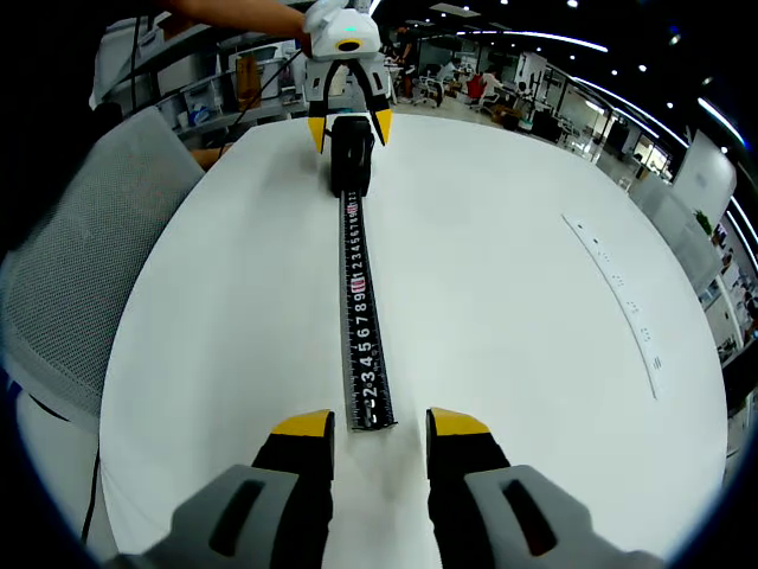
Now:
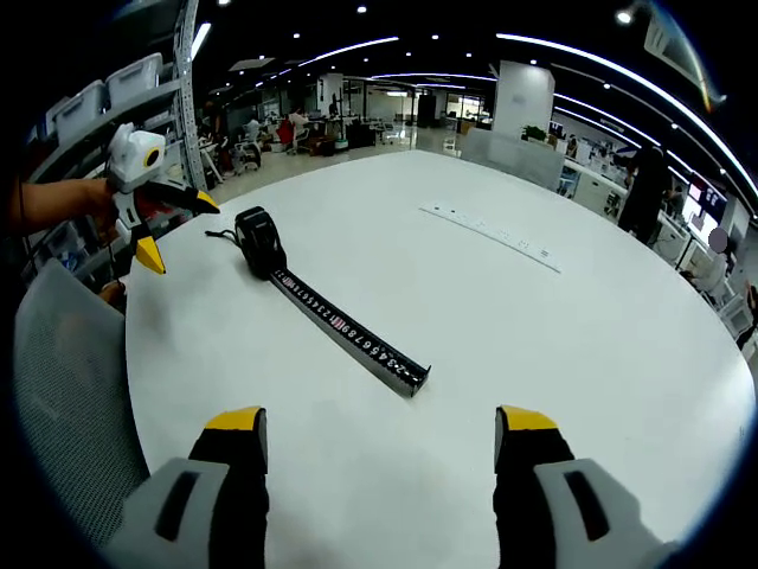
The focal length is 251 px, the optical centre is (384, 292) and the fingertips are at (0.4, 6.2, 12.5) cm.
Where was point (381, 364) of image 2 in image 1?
[354, 370]
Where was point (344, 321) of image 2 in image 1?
[364, 287]
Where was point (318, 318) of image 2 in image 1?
[344, 265]
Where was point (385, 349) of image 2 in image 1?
[376, 354]
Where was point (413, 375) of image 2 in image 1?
[374, 414]
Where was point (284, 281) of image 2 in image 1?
[349, 206]
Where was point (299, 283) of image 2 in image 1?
[359, 216]
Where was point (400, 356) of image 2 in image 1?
[383, 377]
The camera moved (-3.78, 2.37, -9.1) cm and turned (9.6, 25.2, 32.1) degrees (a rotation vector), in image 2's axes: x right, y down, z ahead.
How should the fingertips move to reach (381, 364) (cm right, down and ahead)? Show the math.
In image 1: (354, 370)
Lens distortion: small
With the camera's turn undone = (354, 370) rotated by (-9.6, -25.2, -32.1) degrees = (300, 470)
Shift in y = 470 - 364 = 106 px
Pixels from centre = 470 - 292 = 178 px
Depth = (focal length · move down - pixels from centre · move ahead) / shift = (251 · 2.37 - 178 · (-9.1)) / 106 = (594.87 - (-1619.8)) / 106 = 2214.67 / 106 = 20.9 cm
Right of the camera = (x - centre x) · depth / focal length = (381 - 384) · 20.9 / 251 = -0.2 cm
Down from the camera = (y - centre y) · depth / focal length = (364 - 292) · 20.9 / 251 = 6.0 cm
Offset = (right, down, depth) - fingertips = (-0.2, 6.0, 20.9) - (0.4, 6.2, 12.5) = (-0.6, -0.2, 8.4) cm
Would the fingertips close on that exact spot? no
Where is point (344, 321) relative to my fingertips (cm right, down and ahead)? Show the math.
In image 1: (364, 287)
Lens distortion: small
With the camera's turn undone = (364, 287) rotated by (-9.6, -25.2, -32.1) degrees = (259, 377)
Shift in x = 259 - 344 = -85 px
Pixels from centre = 259 - 384 = -125 px
Depth = (focal length · move right - pixels from centre · move ahead) / shift = (251 · (-3.78) - (-125) · (-9.1)) / (-85) = (-948.78 - 1137.5) / (-85) = -2086.28 / (-85) = 24.5 cm
Right of the camera = (x - centre x) · depth / focal length = (344 - 384) · 24.5 / 251 = -3.9 cm
Down from the camera = (y - centre y) · depth / focal length = (321 - 292) · 24.5 / 251 = 2.8 cm
Offset = (right, down, depth) - fingertips = (-3.9, 2.8, 24.5) - (0.4, 6.2, 12.5) = (-4.3, -3.4, 12.0) cm
Would the fingertips close on that exact spot? no
